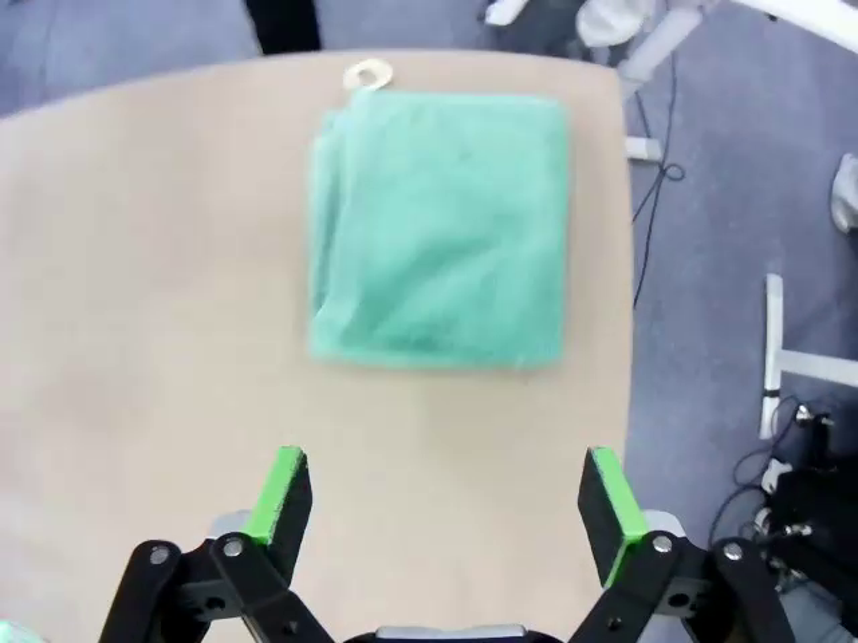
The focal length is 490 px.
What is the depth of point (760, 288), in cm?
121.7
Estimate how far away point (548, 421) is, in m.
0.341
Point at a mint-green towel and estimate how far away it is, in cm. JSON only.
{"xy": [439, 206], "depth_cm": 30.5}
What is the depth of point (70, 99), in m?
0.325
